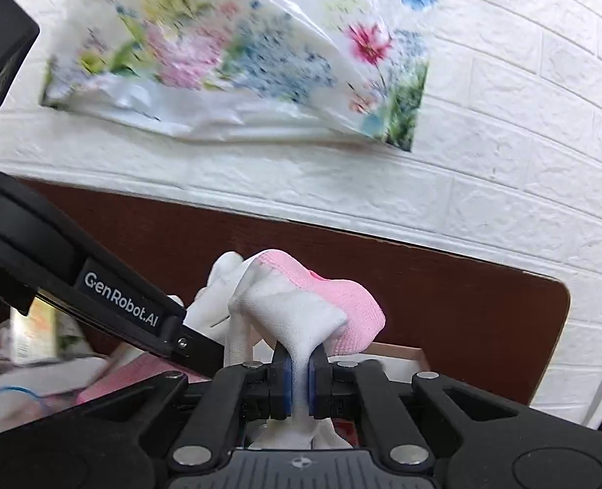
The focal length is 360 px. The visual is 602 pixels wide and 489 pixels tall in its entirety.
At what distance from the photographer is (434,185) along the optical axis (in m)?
0.393

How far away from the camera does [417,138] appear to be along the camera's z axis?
382 millimetres

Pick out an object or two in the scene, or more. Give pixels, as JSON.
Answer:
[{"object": "blue hoop net", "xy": [7, 399]}, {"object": "pink cuff", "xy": [355, 314]}]

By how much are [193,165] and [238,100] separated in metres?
0.095

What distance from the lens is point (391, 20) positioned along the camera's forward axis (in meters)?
0.313

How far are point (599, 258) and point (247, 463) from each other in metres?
0.549

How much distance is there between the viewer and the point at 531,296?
0.368 metres

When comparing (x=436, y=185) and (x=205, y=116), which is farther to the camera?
(x=436, y=185)

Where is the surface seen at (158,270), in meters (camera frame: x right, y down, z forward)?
(-0.162, 0.029, 0.400)

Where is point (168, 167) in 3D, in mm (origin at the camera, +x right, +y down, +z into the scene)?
(-152, -89, 402)

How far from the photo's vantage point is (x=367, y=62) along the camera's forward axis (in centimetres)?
31.2

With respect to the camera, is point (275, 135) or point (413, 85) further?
point (275, 135)

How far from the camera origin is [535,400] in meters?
0.450

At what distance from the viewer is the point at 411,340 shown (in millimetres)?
389

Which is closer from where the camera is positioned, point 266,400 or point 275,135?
point 266,400

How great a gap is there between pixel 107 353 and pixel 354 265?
338mm

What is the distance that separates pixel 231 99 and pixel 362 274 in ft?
0.735

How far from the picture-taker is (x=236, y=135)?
1.223ft
